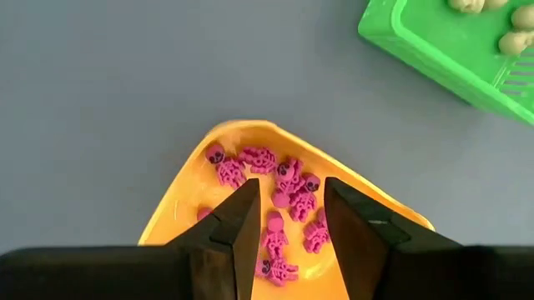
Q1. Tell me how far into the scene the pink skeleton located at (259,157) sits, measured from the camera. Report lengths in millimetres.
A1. 168 mm, roughly.

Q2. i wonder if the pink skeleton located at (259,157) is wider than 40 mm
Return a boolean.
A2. False

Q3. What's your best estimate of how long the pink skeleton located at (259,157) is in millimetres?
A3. That's around 22 mm.

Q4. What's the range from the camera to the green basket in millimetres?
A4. The green basket sits about 185 mm away.

